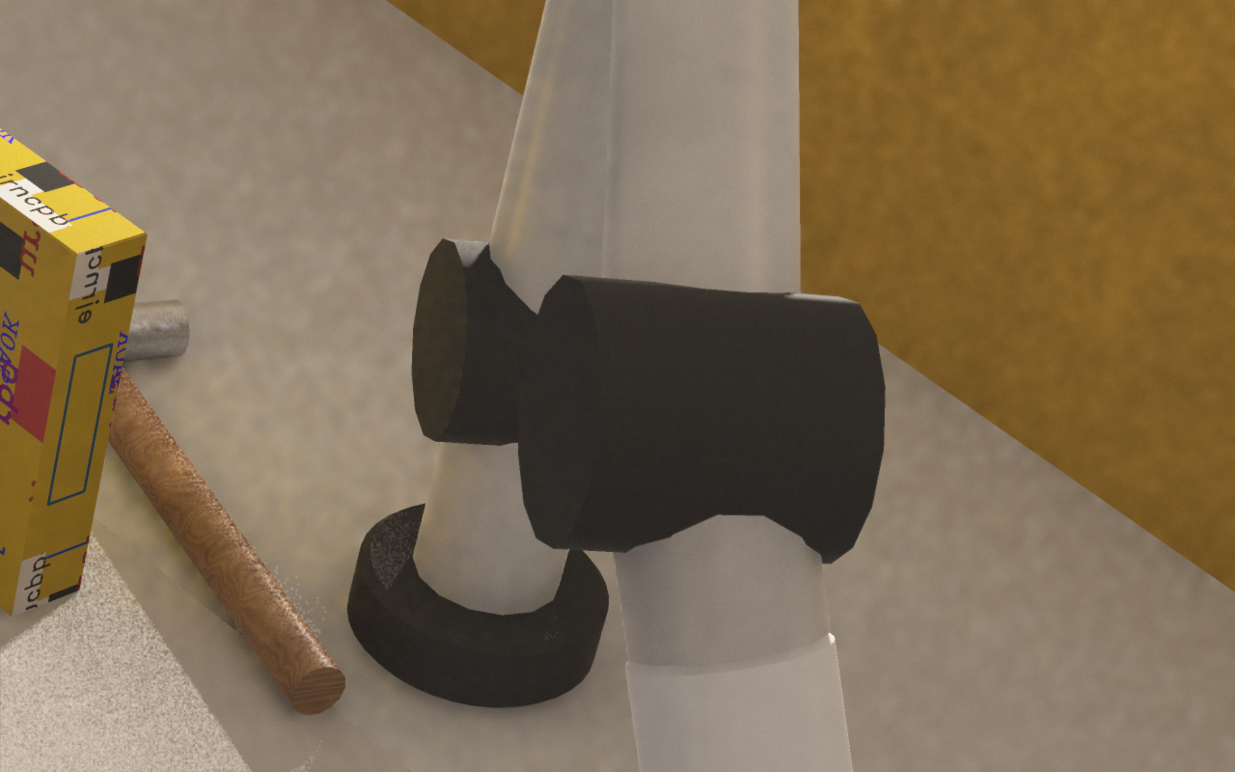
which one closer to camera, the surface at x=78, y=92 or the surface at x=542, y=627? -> The surface at x=542, y=627
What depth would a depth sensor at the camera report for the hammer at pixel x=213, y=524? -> About 1.62 metres
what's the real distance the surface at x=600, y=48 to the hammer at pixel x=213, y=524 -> About 0.30 metres
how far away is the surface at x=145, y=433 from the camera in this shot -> About 1.67 metres
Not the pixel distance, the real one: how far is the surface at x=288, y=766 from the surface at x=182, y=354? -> About 0.31 metres
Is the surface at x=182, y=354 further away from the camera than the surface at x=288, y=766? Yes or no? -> Yes
